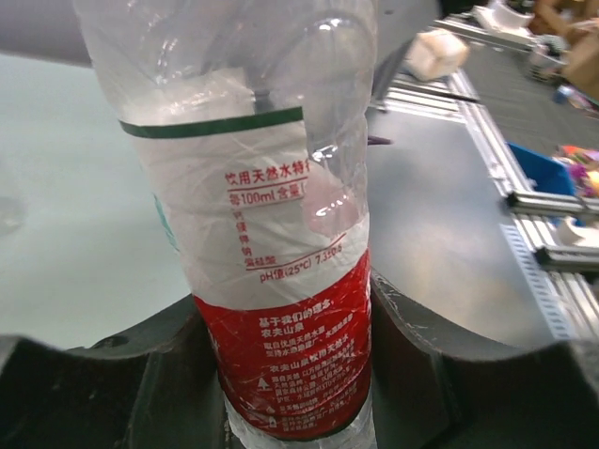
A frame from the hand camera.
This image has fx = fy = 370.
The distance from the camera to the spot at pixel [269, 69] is 67 millimeters.
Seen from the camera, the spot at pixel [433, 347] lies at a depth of 68 millimeters.
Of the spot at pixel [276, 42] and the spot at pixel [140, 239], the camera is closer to the spot at pixel [276, 42].
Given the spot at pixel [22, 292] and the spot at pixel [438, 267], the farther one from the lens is the spot at pixel [438, 267].
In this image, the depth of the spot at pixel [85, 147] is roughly 517 millimeters.
